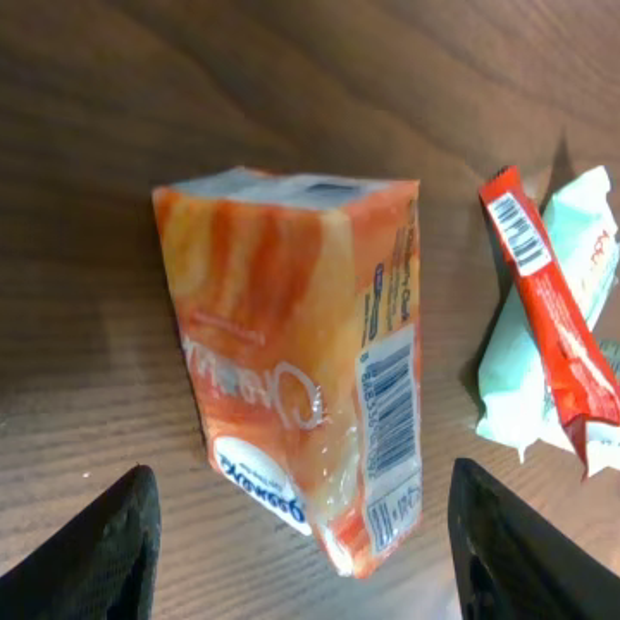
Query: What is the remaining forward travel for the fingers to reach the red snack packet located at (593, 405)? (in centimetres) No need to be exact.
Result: Around 14 centimetres forward.
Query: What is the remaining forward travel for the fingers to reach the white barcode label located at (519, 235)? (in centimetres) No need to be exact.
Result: Around 14 centimetres forward.
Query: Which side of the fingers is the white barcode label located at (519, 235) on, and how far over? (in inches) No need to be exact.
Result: Approximately 4 inches to the right.
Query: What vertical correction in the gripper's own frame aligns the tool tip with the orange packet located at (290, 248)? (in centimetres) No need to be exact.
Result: In gripper coordinates, the vertical correction needed to align with the orange packet located at (290, 248) is 4 centimetres up.
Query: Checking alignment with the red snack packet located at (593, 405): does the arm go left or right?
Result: I'm going with right.
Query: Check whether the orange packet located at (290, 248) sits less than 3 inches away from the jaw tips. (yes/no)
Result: yes
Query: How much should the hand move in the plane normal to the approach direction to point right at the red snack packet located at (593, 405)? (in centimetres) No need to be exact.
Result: It's 13 centimetres to the right and 7 centimetres down.
